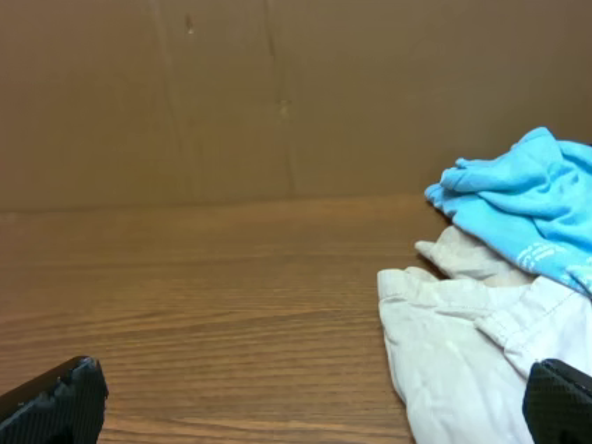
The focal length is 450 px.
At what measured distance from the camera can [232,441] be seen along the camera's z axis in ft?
0.98

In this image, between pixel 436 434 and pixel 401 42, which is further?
pixel 401 42

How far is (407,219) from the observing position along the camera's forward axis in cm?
54.9

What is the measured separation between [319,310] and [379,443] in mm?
144

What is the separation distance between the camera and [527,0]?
49.1 cm

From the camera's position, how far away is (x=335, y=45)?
1.780 ft

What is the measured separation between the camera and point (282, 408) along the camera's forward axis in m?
0.32

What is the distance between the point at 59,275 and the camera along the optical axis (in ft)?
1.73

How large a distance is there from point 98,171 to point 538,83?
605 millimetres

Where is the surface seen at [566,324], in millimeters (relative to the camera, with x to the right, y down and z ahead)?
(172, 65, 281)

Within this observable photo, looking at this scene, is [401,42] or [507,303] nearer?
[507,303]

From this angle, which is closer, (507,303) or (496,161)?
(507,303)

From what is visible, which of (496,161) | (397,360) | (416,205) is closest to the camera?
(397,360)

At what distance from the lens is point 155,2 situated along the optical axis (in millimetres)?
550

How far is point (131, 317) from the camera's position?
43.9cm

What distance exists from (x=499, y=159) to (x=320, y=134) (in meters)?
0.23

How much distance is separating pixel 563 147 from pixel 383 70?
8.74 inches

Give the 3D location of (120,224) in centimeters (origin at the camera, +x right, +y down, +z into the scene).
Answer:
(-24.2, 0.3, 63.8)

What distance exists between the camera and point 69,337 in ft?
1.39

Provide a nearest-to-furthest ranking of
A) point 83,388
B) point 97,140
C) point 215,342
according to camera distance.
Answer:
point 83,388, point 215,342, point 97,140

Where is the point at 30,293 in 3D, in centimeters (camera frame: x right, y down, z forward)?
(-28.7, 7.8, 50.0)

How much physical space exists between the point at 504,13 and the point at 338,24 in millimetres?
190

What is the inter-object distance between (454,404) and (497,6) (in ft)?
1.45
